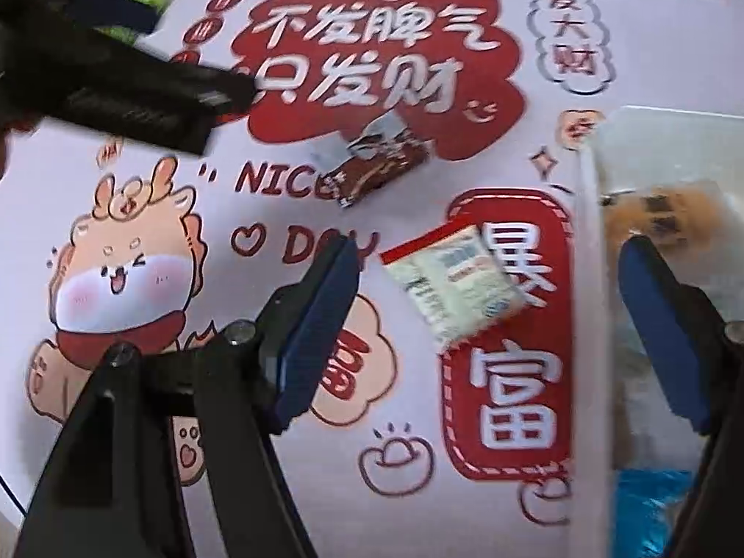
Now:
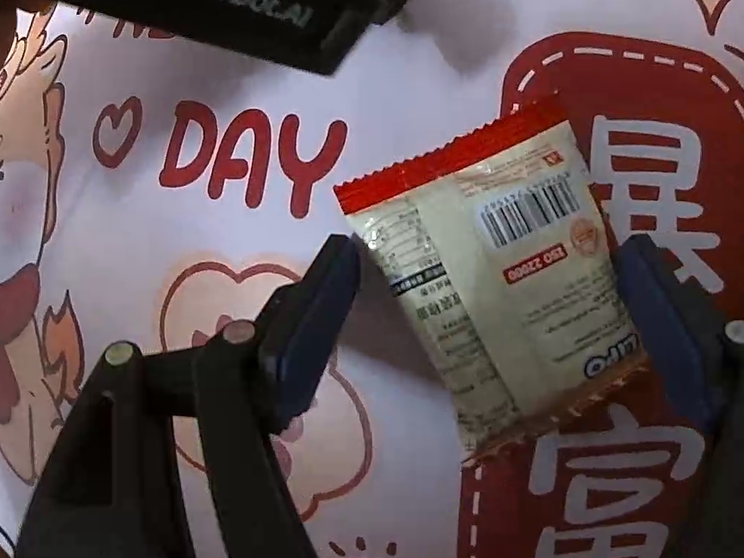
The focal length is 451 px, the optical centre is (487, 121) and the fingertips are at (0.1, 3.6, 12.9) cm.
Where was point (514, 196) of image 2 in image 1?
[452, 251]
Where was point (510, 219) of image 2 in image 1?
[451, 259]
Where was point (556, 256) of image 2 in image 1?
[471, 270]
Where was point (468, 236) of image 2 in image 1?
[435, 266]
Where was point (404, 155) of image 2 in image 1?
[405, 241]
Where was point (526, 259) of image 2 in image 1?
[459, 272]
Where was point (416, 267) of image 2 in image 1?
[414, 279]
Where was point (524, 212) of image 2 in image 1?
[456, 256]
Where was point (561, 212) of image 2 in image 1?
[472, 255]
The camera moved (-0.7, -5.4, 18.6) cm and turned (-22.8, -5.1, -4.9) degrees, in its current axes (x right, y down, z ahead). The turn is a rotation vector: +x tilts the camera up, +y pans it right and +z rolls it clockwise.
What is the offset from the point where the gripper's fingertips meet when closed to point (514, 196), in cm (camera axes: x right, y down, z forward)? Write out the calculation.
Same point in image 1: (452, 251)
Lens distortion: small
Corrected for the turn = (452, 251) rotated by (22.8, 5.1, 4.9) degrees = (490, 66)
Disparity in y = 66 - 196 = -130 px
Pixels from centre = 66 - 121 = -55 px
Depth = (focal length × move down - pixels from centre × move ahead) / disparity = (451 × (-5.4) - (-55) × 18.6) / (-130) = (-2435.4 - (-1023)) / (-130) = -1412.4 / (-130) = 10.9 cm
Right of the camera = (x - centre x) × depth / focal length = (514 - 487) × 10.9 / 451 = 0.7 cm
Down from the camera = (y - centre y) × depth / focal length = (196 - 121) × 10.9 / 451 = 1.8 cm
Offset = (right, down, depth) - fingertips = (0.7, 1.8, 10.9) - (0.1, 3.6, 12.9) = (0.6, -1.8, -2.0) cm
Between the fingers? no
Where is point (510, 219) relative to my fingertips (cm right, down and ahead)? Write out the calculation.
Same point in image 1: (451, 259)
Lens distortion: too large to triangulate
Depth ≈ 11.5 cm
Right of the camera = (x - centre x) × depth / focal length = (510 - 487) × 11.5 / 451 = 0.6 cm
Down from the camera = (y - centre y) × depth / focal length = (219 - 121) × 11.5 / 451 = 2.5 cm
Offset = (right, down, depth) - fingertips = (0.6, 2.5, 11.5) - (0.1, 3.6, 12.9) = (0.5, -1.1, -1.4) cm
Between the fingers? maybe
